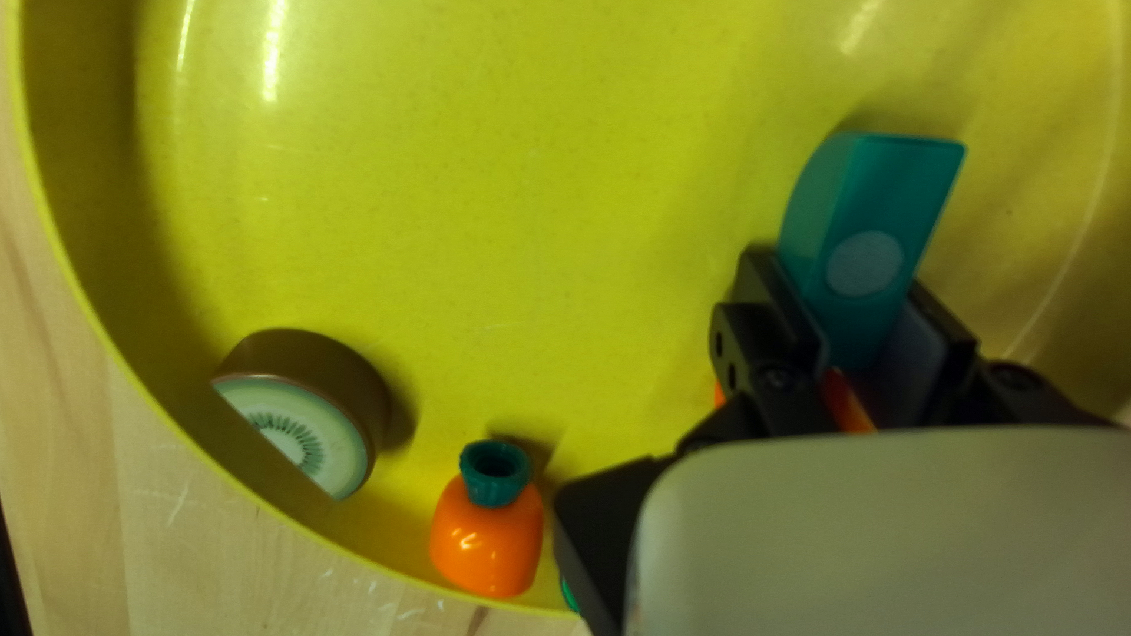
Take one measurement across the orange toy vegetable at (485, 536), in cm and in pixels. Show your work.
Actual span ≈ 4.3 cm
Opposite edges: (477, 593), (501, 441)
Apparent span = √((501 - 477)² + (593 - 441)²) = 154 px
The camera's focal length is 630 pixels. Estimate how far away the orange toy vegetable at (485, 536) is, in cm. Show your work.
Distance from the camera = focal length × actual span / apparent span = 630 × 4.3 / 154 = 17.6 cm
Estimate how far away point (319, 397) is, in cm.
16.0
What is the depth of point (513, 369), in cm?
17.8
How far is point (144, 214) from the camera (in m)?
0.15
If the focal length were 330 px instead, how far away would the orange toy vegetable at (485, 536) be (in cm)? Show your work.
Distance from the camera = focal length × actual span / apparent span = 330 × 4.3 / 154 = 9.2 cm
